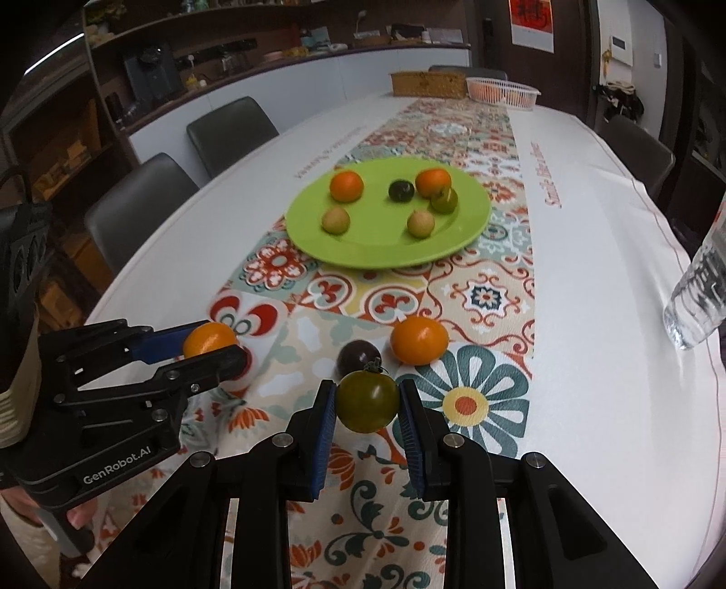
**Is the point at x=404, y=118 less than 100 cm away from where the picture was taken? (Y/N)**
Y

**Is the point at x=411, y=143 less than 22 cm away from where the picture was taken? (Y/N)**
N

**Is the point at x=319, y=378 less than 10 cm away from where the picture was taken? (Y/N)**
N

**Is the point at x=338, y=90 less than 300 cm away from where the picture was taken? (Y/N)**
Y

**Is the point at x=421, y=270 less than 10 cm away from where the picture was taken? (Y/N)**
N

**Is the point at x=201, y=333 less than 30 cm away from where the picture was taken? (Y/N)**
Y

**What's the range from the camera to the point at x=344, y=132? Measure in cm.**
approx. 52.8 cm

**How far do you reckon the point at x=344, y=132 is from the point at x=338, y=90? Measure in cm.**
approx. 146.4 cm

